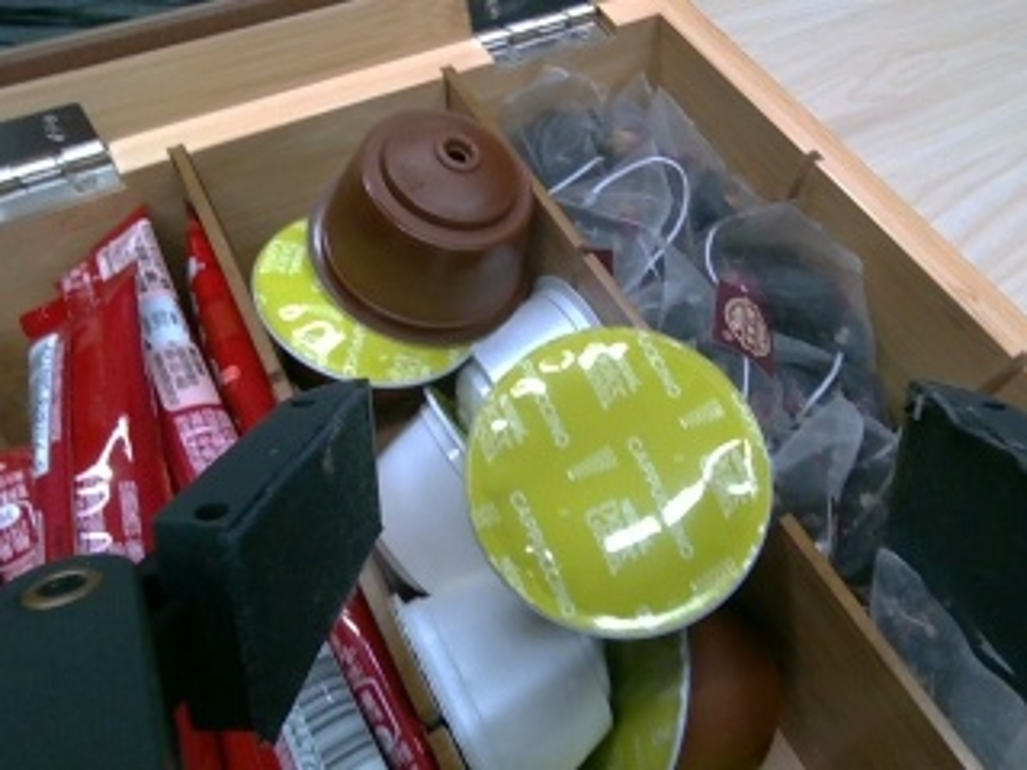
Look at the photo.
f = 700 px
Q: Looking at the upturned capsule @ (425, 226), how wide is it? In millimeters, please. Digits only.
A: 46
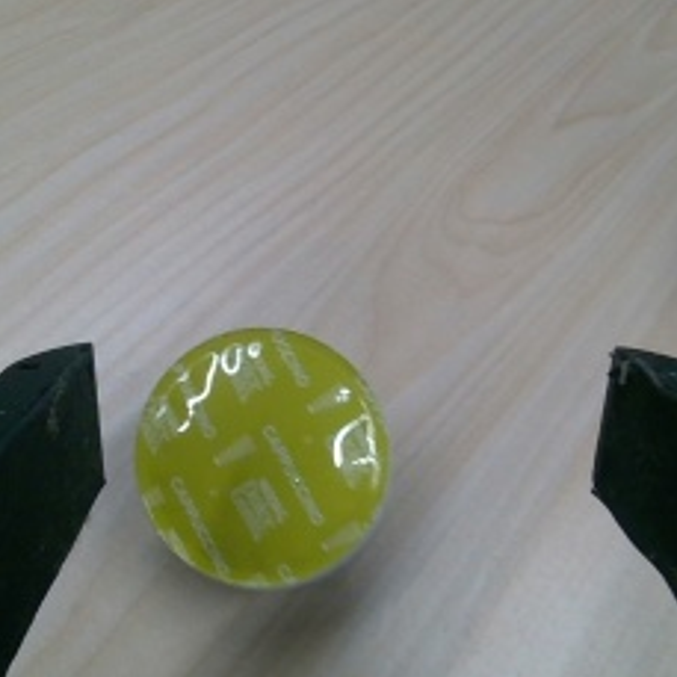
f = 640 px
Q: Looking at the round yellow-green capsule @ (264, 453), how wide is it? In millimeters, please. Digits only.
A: 53
